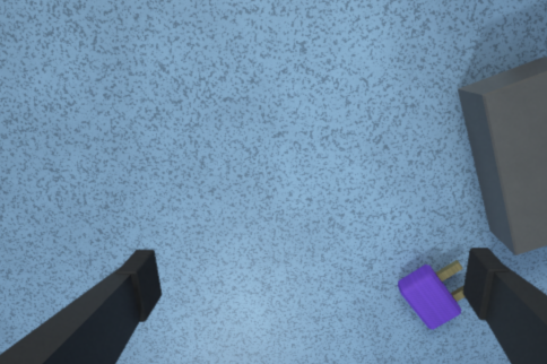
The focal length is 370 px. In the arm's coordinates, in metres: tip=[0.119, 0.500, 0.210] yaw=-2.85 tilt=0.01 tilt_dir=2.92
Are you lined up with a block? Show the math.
Block: pixel (534, 153)
Going straight down, the gripper lands at: (309, 165)
Error right in the picture ≈ 0.124 m
Error up in the picture ≈ 0.017 m
Picture right, in the arm's axes = (cos(yaw), sin(yaw)) = (cos(-2.85), sin(-2.85)) = (-0.958, -0.287)
Picture up, in the arm's axes = (-sin(yaw), cos(yaw)) = (0.287, -0.958)
Move = error right × picture right + error up × picture up = 0.124 × (-0.958, -0.287) + 0.017 × (0.287, -0.958) = (-0.114, -0.052) m
New position = tip + move = (0.119, 0.500) + (-0.114, -0.052) = (0.005, 0.448) m
Length of the move = √((-0.114)² + (-0.052)²) = 0.125 m
Lined up (within 0.02 m)? 0.125 ≥ 0.02, so no
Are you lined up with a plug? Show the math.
Plug: pixel (432, 294)
Going straight down, the gripper lands at: (309, 165)
Error right in the picture ≈ 0.087 m
Error up in the picture ≈ -0.091 m
Picture right, in the arm's axes = (cos(yaw), sin(yaw)) = (cos(-2.85), sin(-2.85)) = (-0.958, -0.287)
Picture up, in the arm's axes = (-sin(yaw), cos(yaw)) = (0.287, -0.958)
Move = error right × picture right + error up × picture up = 0.087 × (-0.958, -0.287) + (-0.091) × (0.287, -0.958) = (-0.109, 0.062) m
New position = tip + move = (0.119, 0.500) + (-0.109, 0.062) = (0.010, 0.562) m
Length of the move = √((-0.109)² + 0.062²) = 0.125 m
Lined up (within 0.02 m)? 0.125 ≥ 0.02, so no
